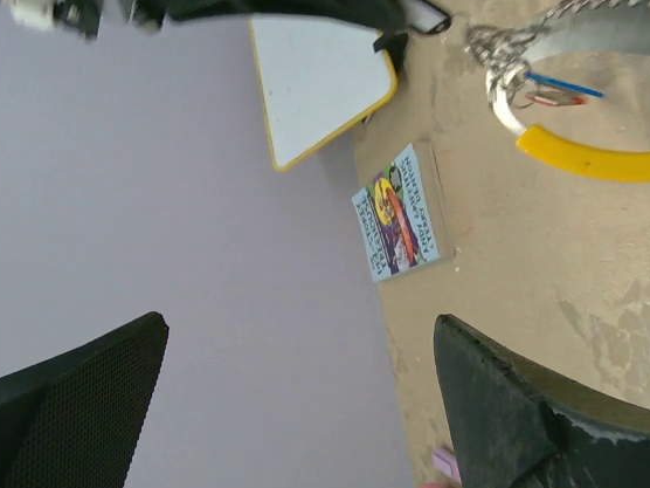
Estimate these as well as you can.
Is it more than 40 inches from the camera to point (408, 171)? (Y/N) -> N
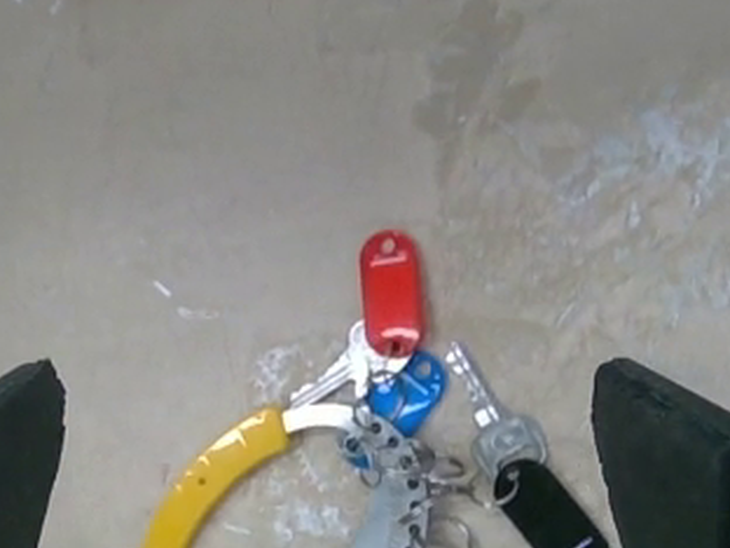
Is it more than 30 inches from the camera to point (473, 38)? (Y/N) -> N
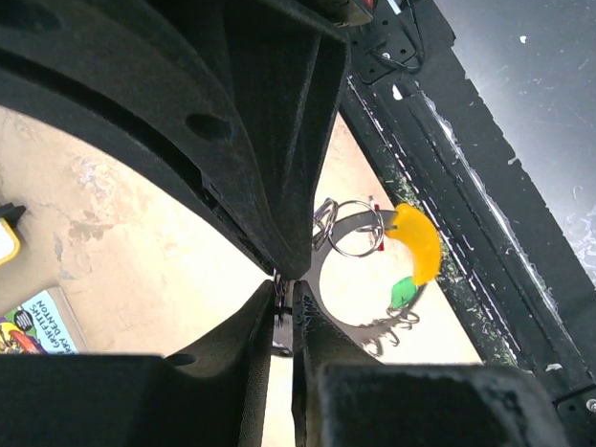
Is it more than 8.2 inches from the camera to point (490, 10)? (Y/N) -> Y
